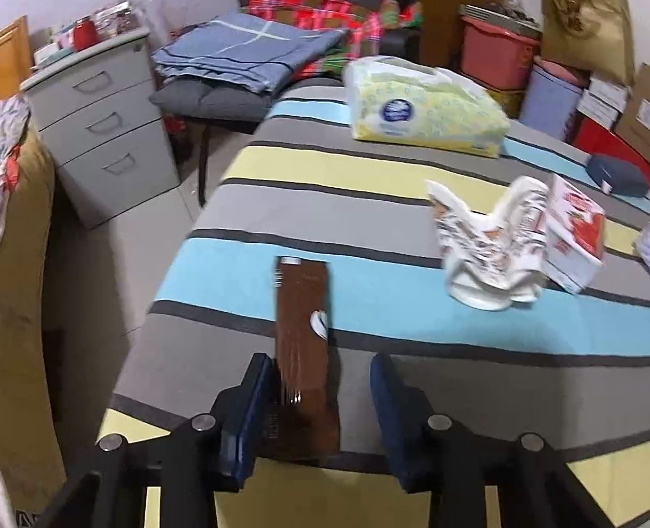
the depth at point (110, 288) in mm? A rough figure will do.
740 millimeters
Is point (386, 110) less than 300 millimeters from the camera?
yes
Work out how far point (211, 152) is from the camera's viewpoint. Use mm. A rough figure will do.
1089 millimeters
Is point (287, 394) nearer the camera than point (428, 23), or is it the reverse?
point (287, 394)
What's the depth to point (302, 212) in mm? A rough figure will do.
183 millimeters
